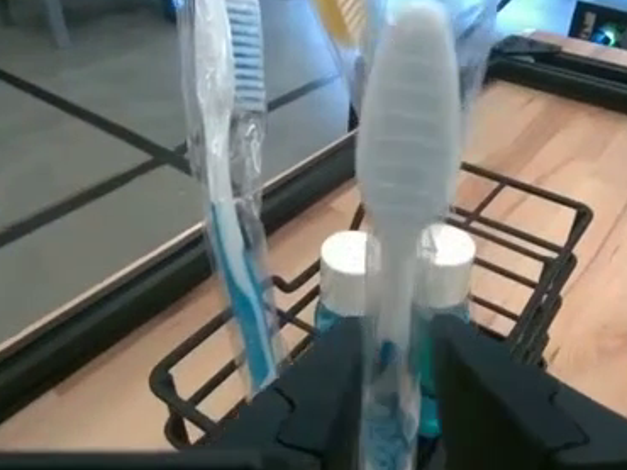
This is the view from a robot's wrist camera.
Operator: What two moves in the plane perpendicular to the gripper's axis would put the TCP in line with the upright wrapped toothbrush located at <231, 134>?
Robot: 4.1 centimetres to the left and 3.3 centimetres up.
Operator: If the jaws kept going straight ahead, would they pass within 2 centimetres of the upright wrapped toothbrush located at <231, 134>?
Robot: No.
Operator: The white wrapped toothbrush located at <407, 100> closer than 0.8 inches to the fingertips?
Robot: No.
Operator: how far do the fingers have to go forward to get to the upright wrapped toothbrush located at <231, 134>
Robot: 4.5 centimetres.
